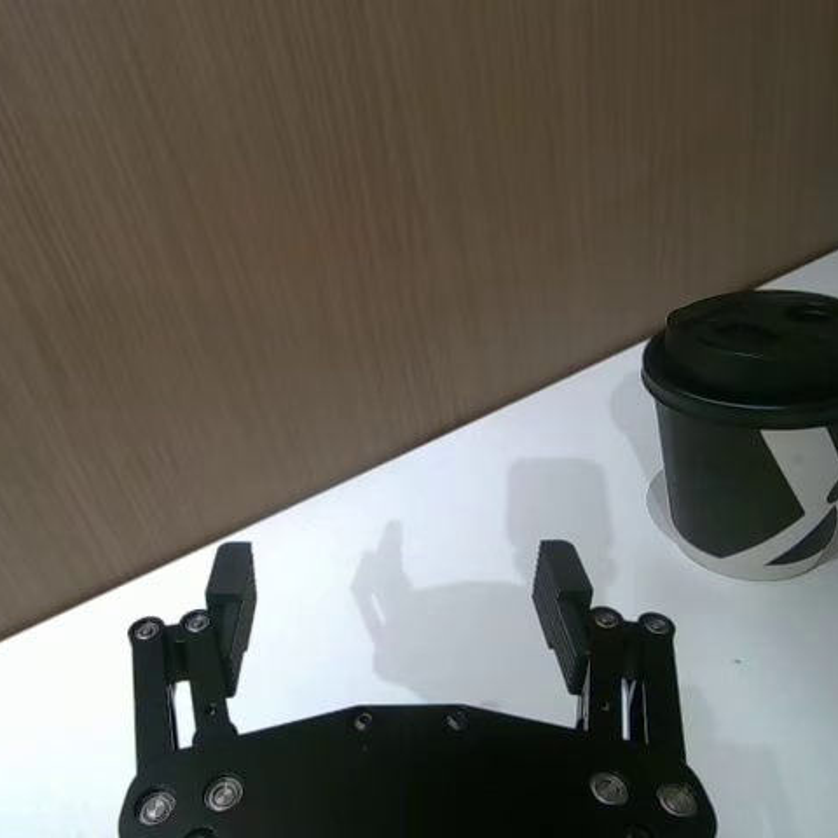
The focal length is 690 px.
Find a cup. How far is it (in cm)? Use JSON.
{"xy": [769, 383], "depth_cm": 24.1}
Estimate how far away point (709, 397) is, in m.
0.251
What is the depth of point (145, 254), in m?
0.329
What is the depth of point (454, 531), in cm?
36.5
